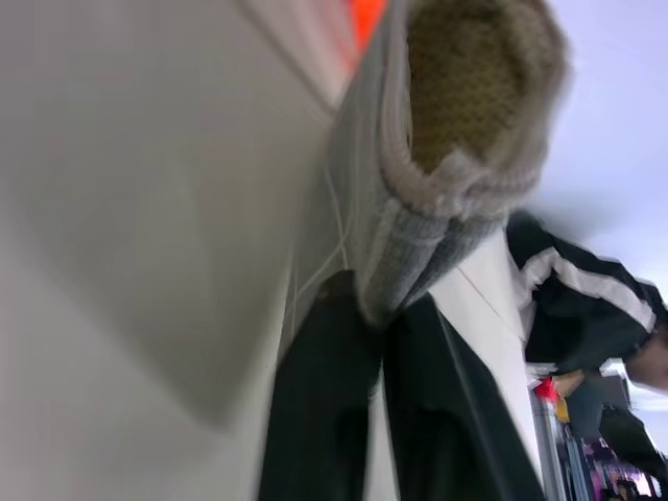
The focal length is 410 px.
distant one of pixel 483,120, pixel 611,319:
pixel 611,319
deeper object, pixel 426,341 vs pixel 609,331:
pixel 609,331
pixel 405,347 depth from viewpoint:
6.3 cm
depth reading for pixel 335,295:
6.9 cm
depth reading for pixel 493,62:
6.7 cm
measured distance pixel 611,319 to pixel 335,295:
97.6 cm
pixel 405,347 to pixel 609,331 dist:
98.4 cm
